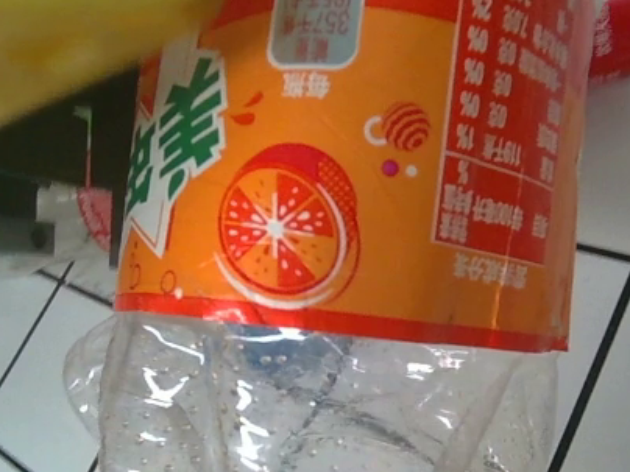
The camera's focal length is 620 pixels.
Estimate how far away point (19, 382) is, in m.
0.355
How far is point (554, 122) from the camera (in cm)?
6.7
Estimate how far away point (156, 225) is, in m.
0.066
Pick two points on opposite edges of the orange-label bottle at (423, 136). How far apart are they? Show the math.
Actual size: about 5.1 cm
Opposite edges: (138, 111), (579, 150)
Apparent size = sqrt((579 - 138)^2 + (150 - 111)^2) = 443 px
